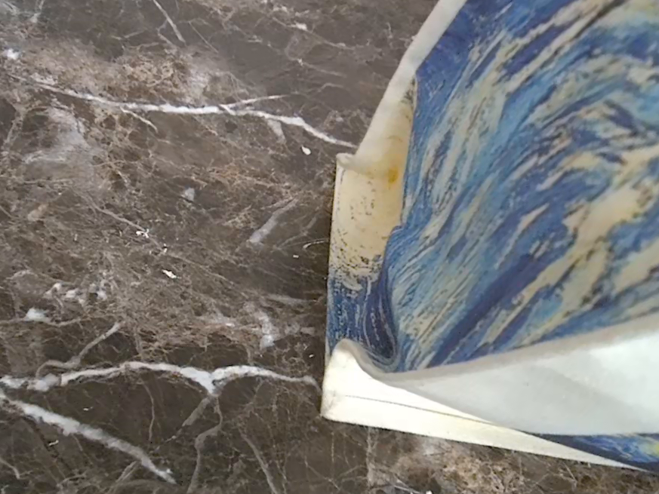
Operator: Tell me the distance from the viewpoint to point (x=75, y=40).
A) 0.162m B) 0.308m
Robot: B
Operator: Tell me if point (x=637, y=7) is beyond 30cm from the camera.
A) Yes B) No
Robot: B
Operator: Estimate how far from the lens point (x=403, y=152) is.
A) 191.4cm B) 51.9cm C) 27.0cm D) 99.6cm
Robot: C
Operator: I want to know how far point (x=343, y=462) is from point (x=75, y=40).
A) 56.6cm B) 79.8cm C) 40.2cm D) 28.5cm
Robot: D
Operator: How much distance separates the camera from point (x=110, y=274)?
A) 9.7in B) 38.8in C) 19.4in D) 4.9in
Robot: A
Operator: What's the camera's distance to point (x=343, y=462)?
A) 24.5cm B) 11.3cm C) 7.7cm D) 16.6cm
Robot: A
